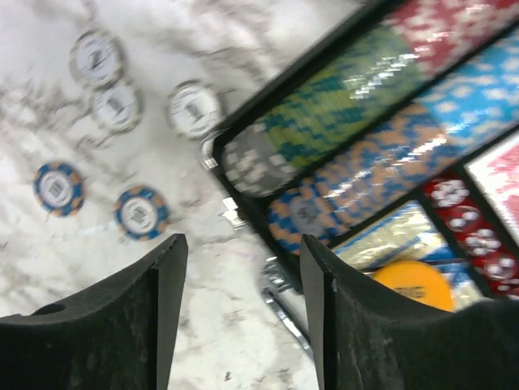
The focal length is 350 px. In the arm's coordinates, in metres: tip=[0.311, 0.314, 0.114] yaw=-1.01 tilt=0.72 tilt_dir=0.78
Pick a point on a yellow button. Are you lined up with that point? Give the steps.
Yellow button: at (411, 278)
Where the gripper would land, going straight down: (267, 211)
Offset right in the picture ≈ 0.083 m
Offset up in the picture ≈ -0.035 m
Picture right, in the arm's axes = (cos(yaw), sin(yaw)) = (cos(-1.01), sin(-1.01)) = (0.532, -0.847)
Picture up, in the arm's axes = (-sin(yaw), cos(yaw)) = (0.847, 0.532)
Move = offset right × picture right + offset up × picture up = 0.083 × (0.532, -0.847) + (-0.035) × (0.847, 0.532) = (0.015, -0.089) m
New position = tip + move = (0.311, 0.314) + (0.015, -0.089) = (0.326, 0.225) m
Length of the move = √(0.015² + (-0.089)²) = 0.090 m
Lined up (within 0.02 m)? 0.090 ≥ 0.02, so no
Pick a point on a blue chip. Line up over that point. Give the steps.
Blue chip: at (142, 213)
Where the gripper would land, going straight down: (267, 211)
Offset right in the picture ≈ -0.098 m
Offset up in the picture ≈ -0.011 m
Picture right, in the arm's axes = (cos(yaw), sin(yaw)) = (cos(-1.01), sin(-1.01)) = (0.532, -0.847)
Picture up, in the arm's axes = (-sin(yaw), cos(yaw)) = (0.847, 0.532)
Move = offset right × picture right + offset up × picture up = -0.098 × (0.532, -0.847) + (-0.011) × (0.847, 0.532) = (-0.061, 0.077) m
New position = tip + move = (0.311, 0.314) + (-0.061, 0.077) = (0.250, 0.391) m
Length of the move = √((-0.061)² + 0.077²) = 0.098 m
Lined up before moving (within 0.02 m)? 0.098 ≥ 0.02, so no
